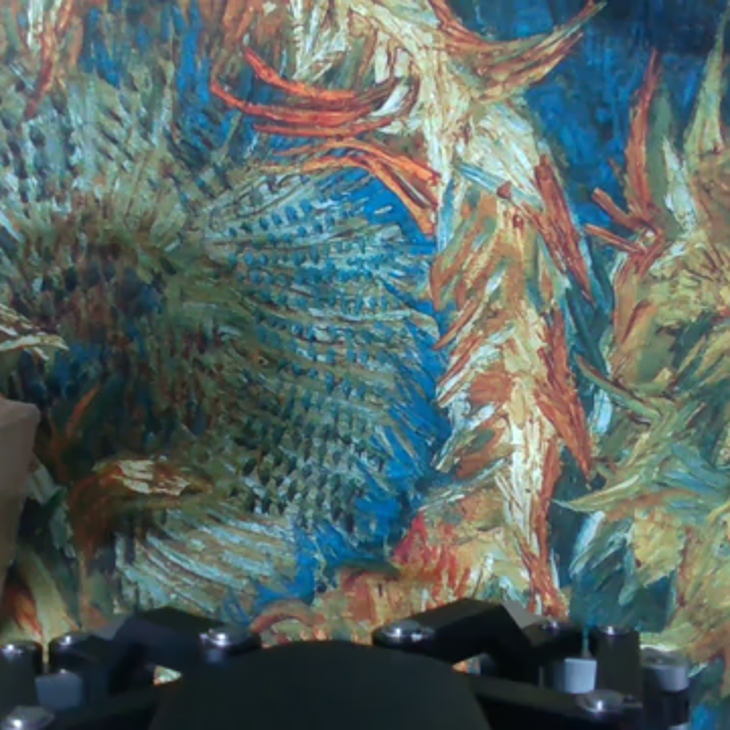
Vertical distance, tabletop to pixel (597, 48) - 0 mm
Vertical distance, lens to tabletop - 424 mm
